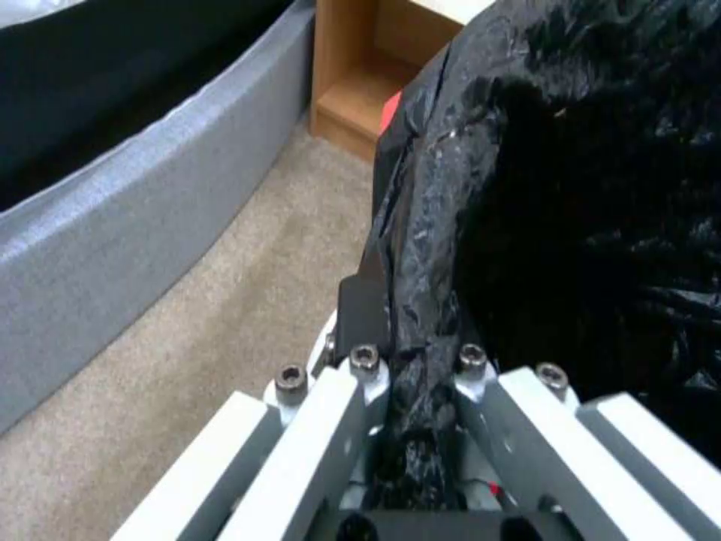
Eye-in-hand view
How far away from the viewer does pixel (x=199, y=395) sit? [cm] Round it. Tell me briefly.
The camera is separated from pixel (x=199, y=395) by 50 cm.
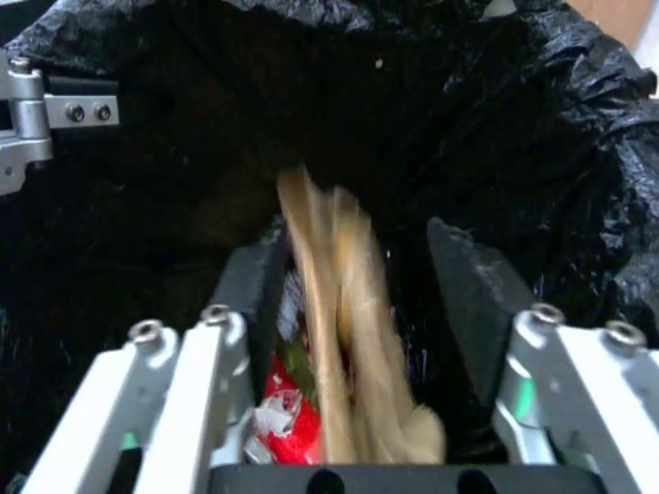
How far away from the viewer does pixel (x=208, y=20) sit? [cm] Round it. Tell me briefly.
The camera is separated from pixel (x=208, y=20) by 18 cm.
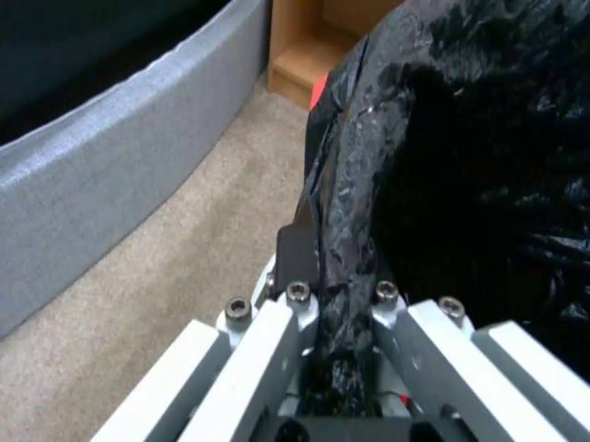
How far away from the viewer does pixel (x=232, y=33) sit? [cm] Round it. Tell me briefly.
The camera is separated from pixel (x=232, y=33) by 60 cm.
